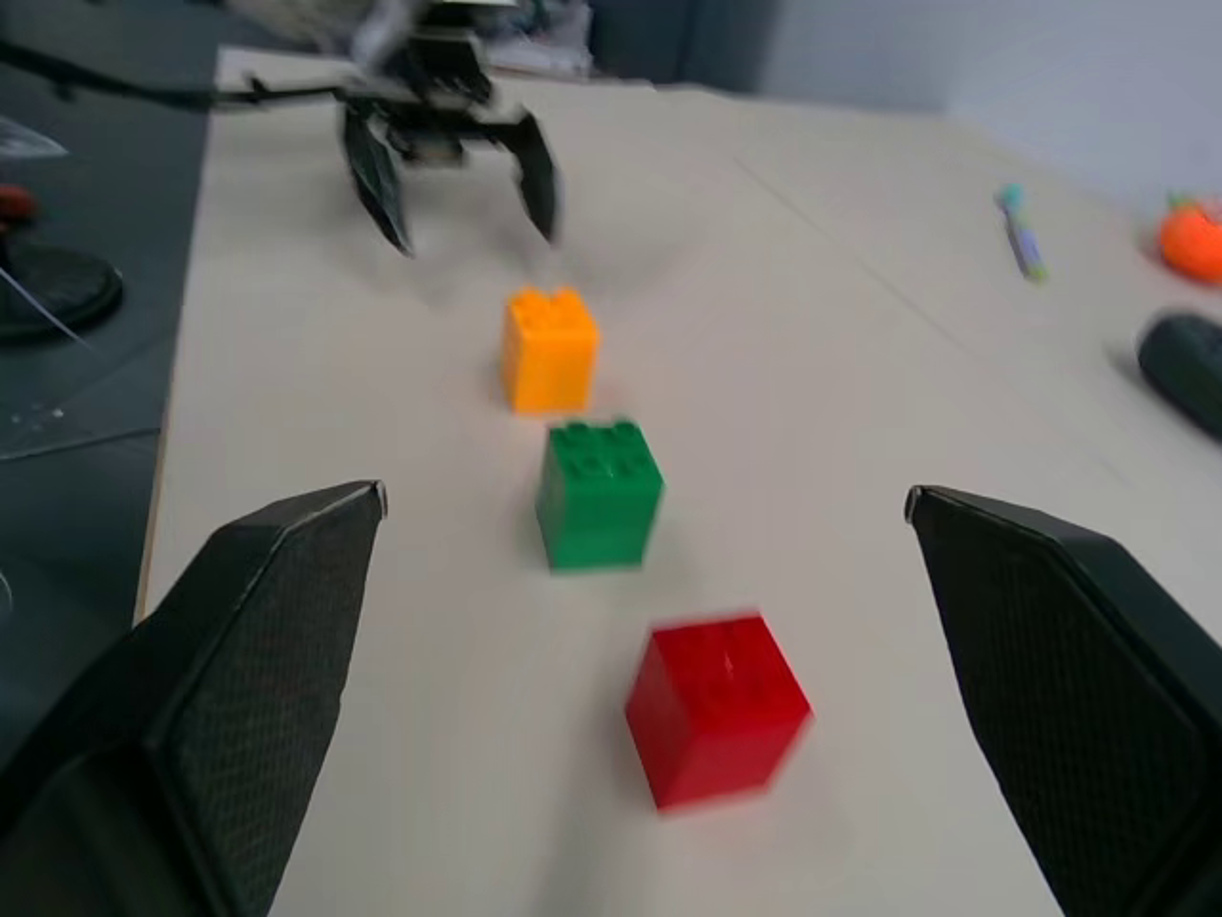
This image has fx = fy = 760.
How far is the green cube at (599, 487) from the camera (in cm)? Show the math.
True size ≈ 4.6 cm
Opposite edges: (599, 423), (599, 568)
Apparent size = 568 - 423 = 145 px
Distance from the camera = focal length * true size / apparent size = 760 * 4.6 / 145 = 24.1 cm
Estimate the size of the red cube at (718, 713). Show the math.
True size ≈ 4.4 cm
Opposite edges: (695, 623), (739, 793)
Apparent size = sqrt((739 - 695)^2 + (793 - 623)^2) = 176 px
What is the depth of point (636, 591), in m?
0.238
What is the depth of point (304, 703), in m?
0.074
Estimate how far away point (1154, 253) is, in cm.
63.2
